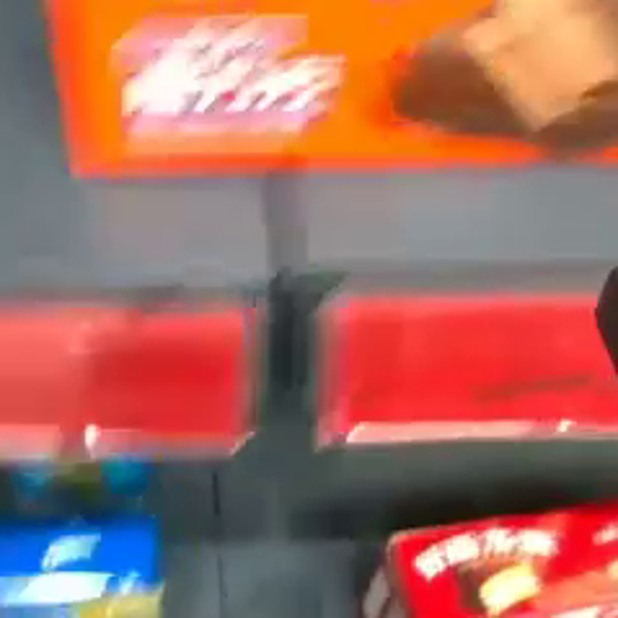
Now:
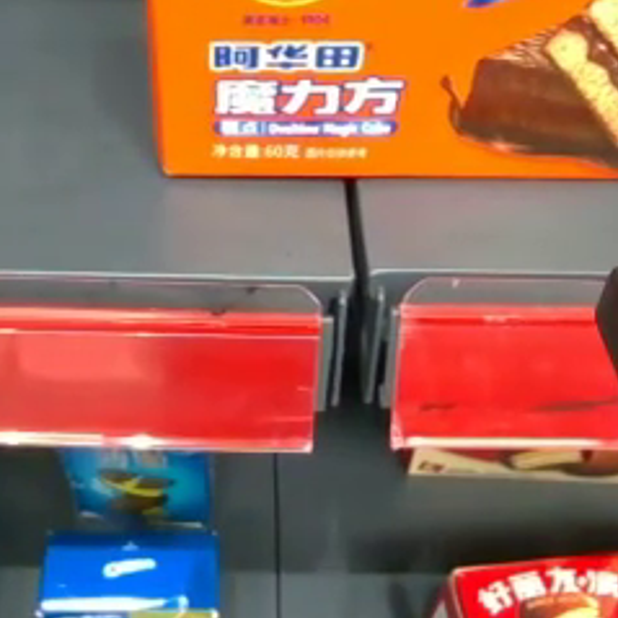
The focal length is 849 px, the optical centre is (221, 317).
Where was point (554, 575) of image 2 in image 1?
[487, 536]
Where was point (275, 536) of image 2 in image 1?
[214, 509]
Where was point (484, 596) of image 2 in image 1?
[421, 561]
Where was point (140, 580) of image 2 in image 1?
[82, 563]
